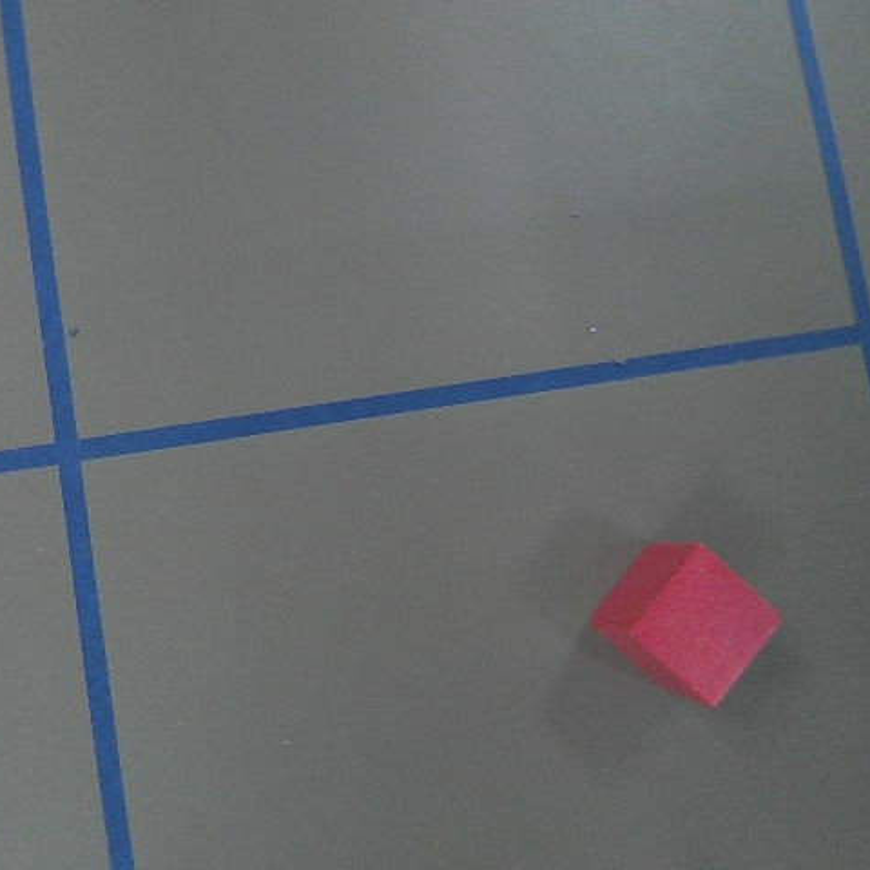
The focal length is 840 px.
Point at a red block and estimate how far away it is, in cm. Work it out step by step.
Pixel: (680, 615)
Opposite edges: (627, 571), (746, 666)
Apparent span = sqrt((746 - 627)**2 + (666 - 571)**2) = 152 px
Physical span ~ 6.4 cm
Depth = focal length * physical span / apparent span = 840 * 6.4 / 152 = 35.4 cm
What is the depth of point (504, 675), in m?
0.398
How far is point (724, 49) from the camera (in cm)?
43.8
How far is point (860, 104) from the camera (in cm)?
44.3
